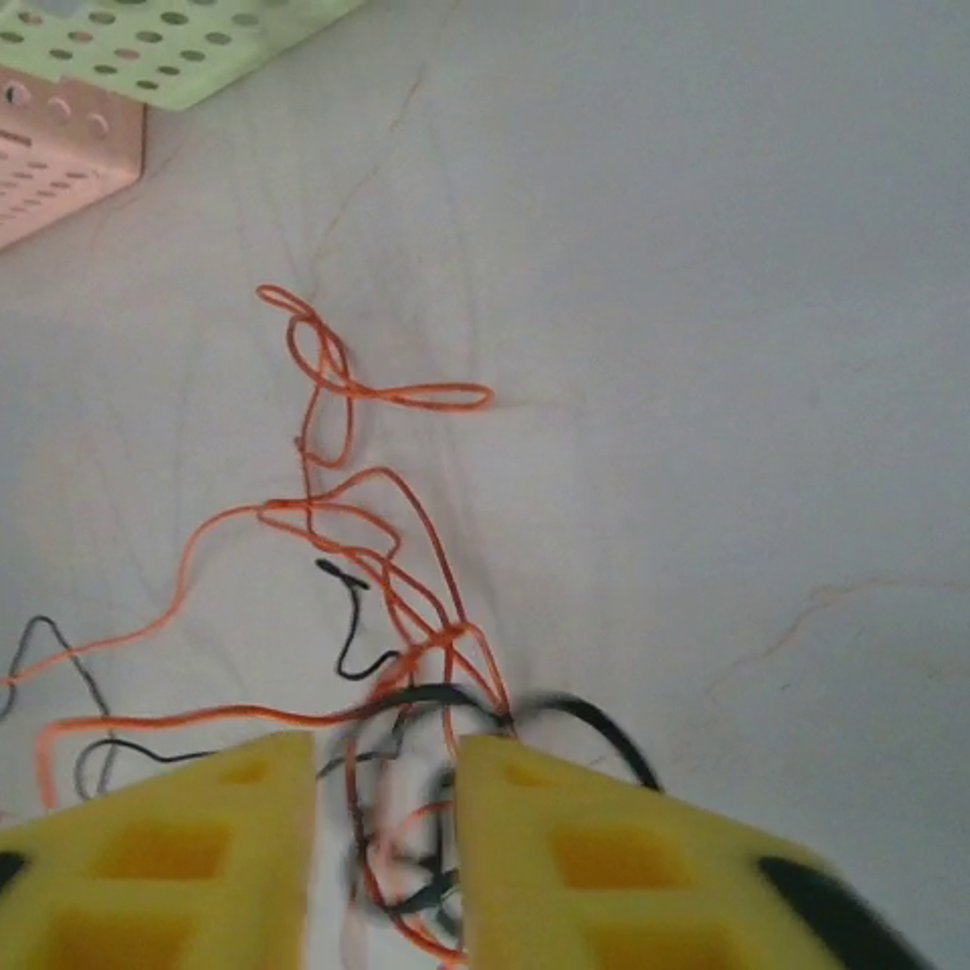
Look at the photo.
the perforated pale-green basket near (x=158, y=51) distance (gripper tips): 23.8cm
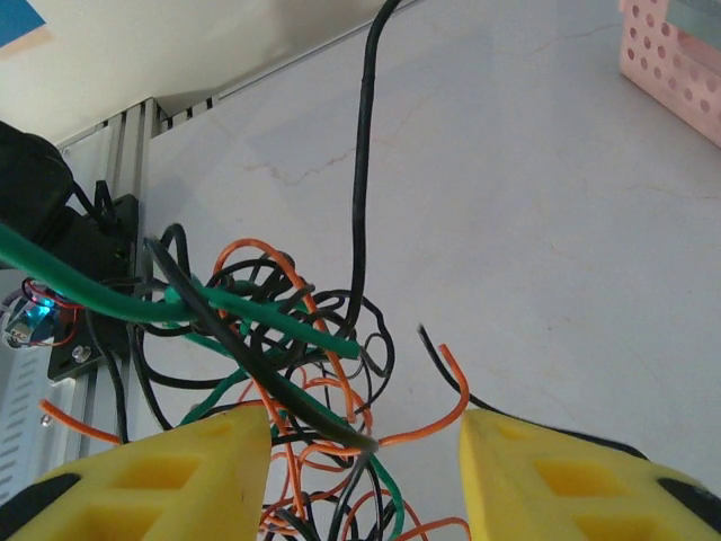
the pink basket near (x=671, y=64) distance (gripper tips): 31.6cm
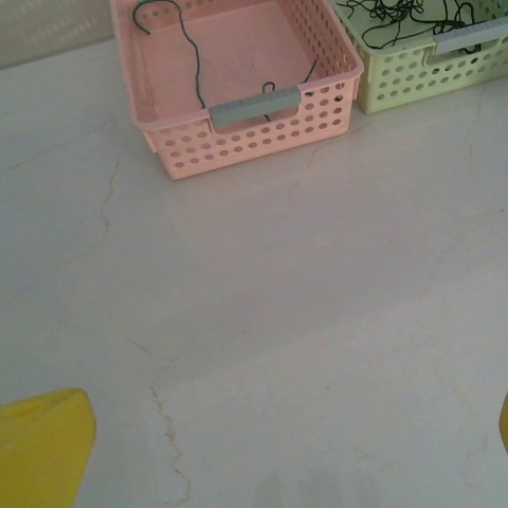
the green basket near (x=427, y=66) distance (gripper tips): 40.4cm
